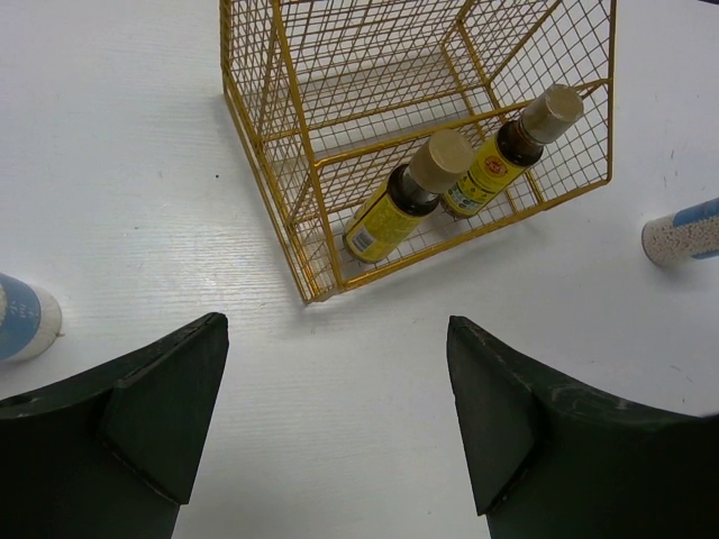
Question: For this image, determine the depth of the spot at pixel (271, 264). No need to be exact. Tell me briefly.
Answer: I'd estimate 39 centimeters.

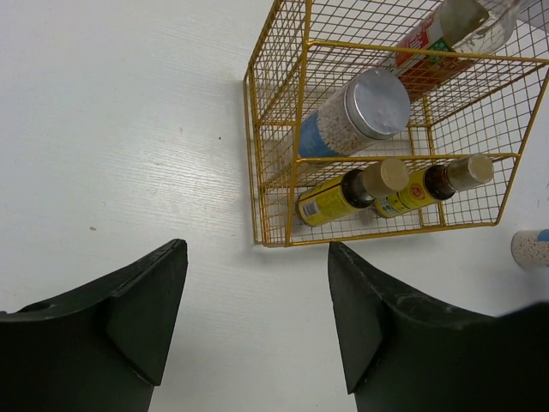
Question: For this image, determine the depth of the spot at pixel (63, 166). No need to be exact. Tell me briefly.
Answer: I'd estimate 37 centimeters.

